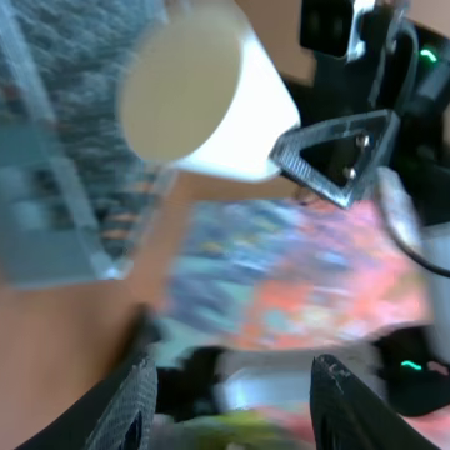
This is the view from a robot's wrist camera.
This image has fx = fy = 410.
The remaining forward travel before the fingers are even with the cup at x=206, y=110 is 12 cm.
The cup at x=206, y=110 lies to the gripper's left.
